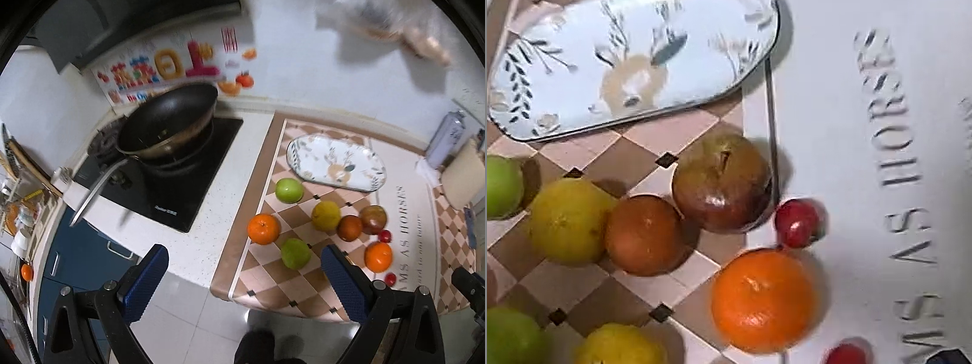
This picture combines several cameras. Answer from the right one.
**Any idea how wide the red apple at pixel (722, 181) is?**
6.4 centimetres

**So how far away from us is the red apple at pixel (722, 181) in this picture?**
33.5 centimetres

